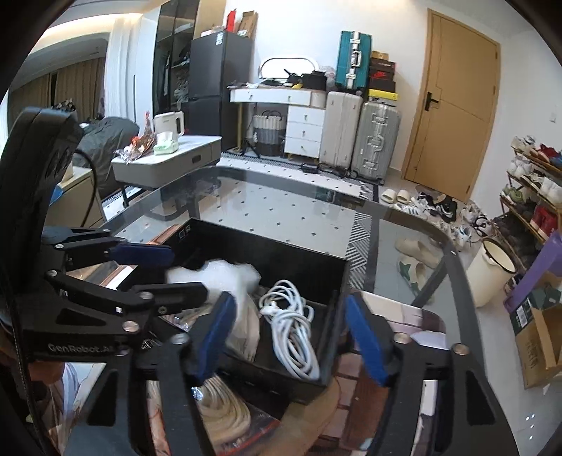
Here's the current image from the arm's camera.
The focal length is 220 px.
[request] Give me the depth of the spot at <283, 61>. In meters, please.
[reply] Roughly 1.694 meters from the viewpoint.
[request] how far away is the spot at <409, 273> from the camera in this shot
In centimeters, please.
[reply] Somewhere near 30.4 centimeters.
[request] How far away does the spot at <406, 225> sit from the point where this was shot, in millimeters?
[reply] Close to 440 millimeters.
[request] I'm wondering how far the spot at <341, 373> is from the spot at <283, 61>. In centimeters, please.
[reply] That's roughly 256.1 centimeters.
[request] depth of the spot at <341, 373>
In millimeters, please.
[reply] It's about 175 millimeters away.
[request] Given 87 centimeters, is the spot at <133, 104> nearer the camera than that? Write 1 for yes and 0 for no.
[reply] 0
